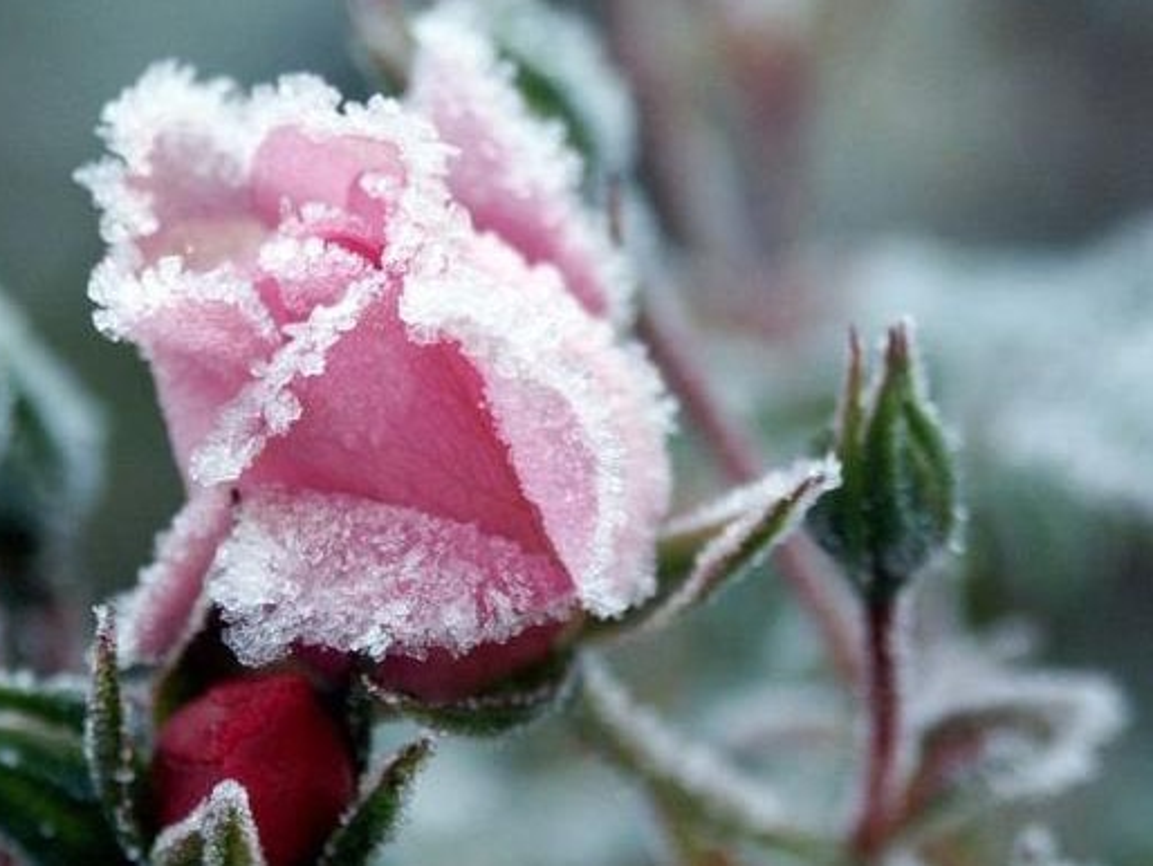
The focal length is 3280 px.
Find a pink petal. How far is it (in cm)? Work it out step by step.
Location: (561, 413)
Opposite edges: (472, 252), (651, 588)
Apparent span = sqrt((651 - 472)^2 + (588 - 252)^2) = 381 px
Physical span ≈ 2.3 cm
Distance from the camera = focal length * physical span / apparent span = 3280 * 2.3 / 381 = 19.8 cm
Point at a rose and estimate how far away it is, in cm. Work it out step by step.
Location: (380, 373)
Opposite edges: (223, 81), (519, 665)
Apparent span = sqrt((519 - 223)^2 + (665 - 81)^2) = 655 px
Physical span ≈ 3.9 cm
Distance from the camera = focal length * physical span / apparent span = 3280 * 3.9 / 655 = 19.5 cm
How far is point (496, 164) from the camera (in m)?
0.211
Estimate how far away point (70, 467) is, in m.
0.256
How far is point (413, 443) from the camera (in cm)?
19.3
